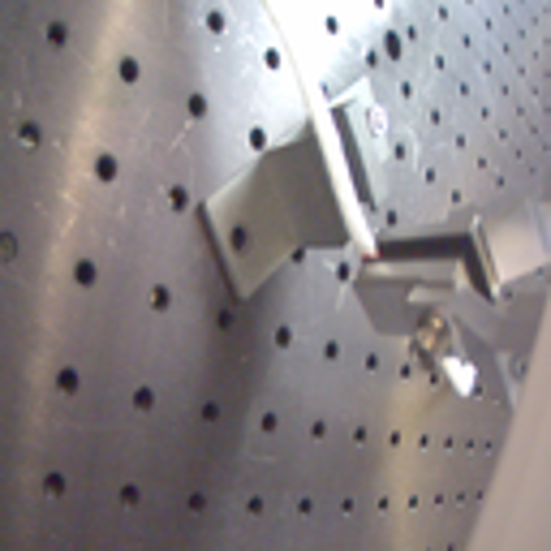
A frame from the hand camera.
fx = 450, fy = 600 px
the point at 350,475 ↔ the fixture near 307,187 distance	101 millimetres.
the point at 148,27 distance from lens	134 millimetres.
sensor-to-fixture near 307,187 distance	146 millimetres.
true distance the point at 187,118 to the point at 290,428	94 millimetres.
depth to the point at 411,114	208 millimetres.
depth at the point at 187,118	143 millimetres.
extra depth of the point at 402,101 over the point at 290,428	33 millimetres.
